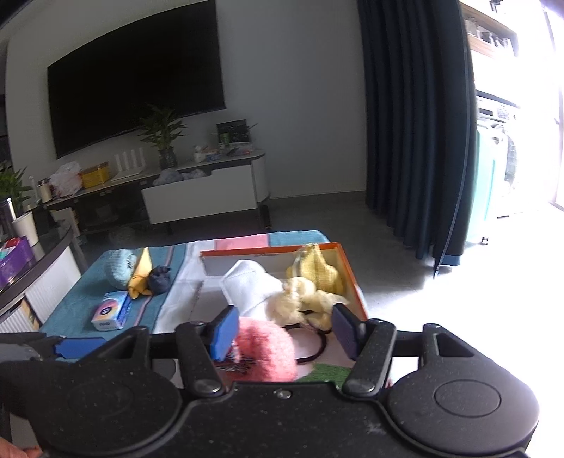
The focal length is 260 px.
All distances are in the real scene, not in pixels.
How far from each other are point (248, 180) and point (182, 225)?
0.686m

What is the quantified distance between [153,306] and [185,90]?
4.688 feet

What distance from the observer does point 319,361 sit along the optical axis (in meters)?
0.260

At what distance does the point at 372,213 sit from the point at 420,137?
0.707 m

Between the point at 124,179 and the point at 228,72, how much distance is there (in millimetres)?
913

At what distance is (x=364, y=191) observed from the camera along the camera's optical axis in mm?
1777

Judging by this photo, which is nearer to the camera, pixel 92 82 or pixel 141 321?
pixel 141 321

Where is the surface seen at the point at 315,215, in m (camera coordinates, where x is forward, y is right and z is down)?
(1.640, 0.197, -0.202)

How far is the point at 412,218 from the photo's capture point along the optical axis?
1103mm

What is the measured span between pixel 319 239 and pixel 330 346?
0.296 metres

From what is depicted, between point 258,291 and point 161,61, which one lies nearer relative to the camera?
point 258,291

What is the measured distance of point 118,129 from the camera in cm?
132.4

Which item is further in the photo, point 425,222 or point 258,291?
point 425,222

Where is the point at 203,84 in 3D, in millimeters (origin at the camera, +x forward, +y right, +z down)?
(1292, -481, -970)

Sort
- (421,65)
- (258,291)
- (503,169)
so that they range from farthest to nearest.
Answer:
(503,169) → (421,65) → (258,291)

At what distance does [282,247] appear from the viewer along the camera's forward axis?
41.7 cm

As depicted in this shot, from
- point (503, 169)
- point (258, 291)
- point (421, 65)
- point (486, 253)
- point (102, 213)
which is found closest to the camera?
point (258, 291)

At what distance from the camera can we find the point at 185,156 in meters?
1.528

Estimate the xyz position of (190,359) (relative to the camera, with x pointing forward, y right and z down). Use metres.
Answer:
(0.067, -0.027, 0.032)

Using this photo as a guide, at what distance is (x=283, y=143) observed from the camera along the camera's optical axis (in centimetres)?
158.2

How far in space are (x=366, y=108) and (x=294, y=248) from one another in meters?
1.510

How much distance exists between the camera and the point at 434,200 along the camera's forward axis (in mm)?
939

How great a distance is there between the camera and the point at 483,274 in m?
0.947
